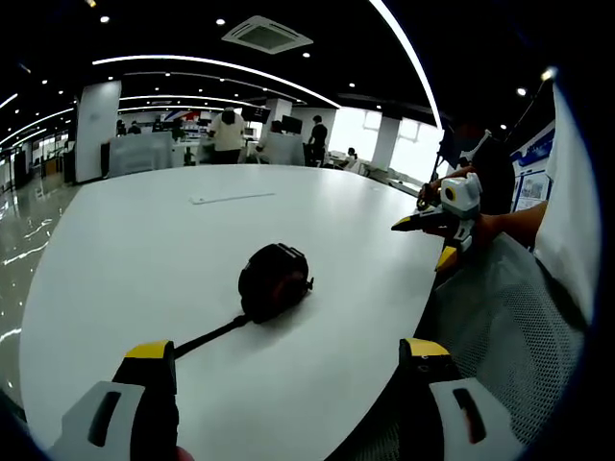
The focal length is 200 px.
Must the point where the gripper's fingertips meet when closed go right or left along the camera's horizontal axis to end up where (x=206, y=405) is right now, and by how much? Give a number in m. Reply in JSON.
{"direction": "left", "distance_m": 0.087}

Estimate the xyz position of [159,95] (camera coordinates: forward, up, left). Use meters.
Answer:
(3.981, 4.532, 4.192)

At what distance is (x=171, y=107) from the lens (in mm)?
4610

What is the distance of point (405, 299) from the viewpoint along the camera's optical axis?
0.32 meters

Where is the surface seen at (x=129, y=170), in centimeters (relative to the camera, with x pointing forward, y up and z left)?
(92.3, 46.3, 107.0)

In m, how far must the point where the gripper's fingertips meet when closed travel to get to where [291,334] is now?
0.12

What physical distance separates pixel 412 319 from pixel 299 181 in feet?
2.67

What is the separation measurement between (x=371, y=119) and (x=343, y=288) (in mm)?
6454

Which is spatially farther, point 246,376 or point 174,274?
point 174,274

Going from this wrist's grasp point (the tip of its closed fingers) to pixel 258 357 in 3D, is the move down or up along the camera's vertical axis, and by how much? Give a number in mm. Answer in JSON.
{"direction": "down", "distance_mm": 65}

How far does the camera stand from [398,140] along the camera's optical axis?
4630 mm

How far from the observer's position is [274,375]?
17.7 cm

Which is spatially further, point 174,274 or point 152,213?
point 152,213

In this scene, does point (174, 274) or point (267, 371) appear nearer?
point (267, 371)

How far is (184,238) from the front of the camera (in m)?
0.35

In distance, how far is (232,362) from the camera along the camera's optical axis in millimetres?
180

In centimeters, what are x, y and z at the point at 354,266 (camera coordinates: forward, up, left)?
(38.0, -4.6, -11.1)

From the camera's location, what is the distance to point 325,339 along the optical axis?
0.748 feet

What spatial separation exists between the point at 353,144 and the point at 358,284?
6.43 meters

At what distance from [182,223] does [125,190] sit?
406 millimetres

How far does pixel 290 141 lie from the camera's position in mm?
1884

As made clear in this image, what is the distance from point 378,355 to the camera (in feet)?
0.70

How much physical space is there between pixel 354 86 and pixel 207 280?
18.580 feet

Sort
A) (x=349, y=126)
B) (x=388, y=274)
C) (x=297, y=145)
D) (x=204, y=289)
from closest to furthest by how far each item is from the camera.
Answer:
(x=204, y=289) → (x=388, y=274) → (x=297, y=145) → (x=349, y=126)

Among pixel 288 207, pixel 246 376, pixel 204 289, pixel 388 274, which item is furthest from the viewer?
pixel 288 207

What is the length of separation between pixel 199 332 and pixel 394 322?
10.51 inches

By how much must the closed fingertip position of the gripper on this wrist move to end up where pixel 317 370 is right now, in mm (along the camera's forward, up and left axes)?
(74, -79, -19)
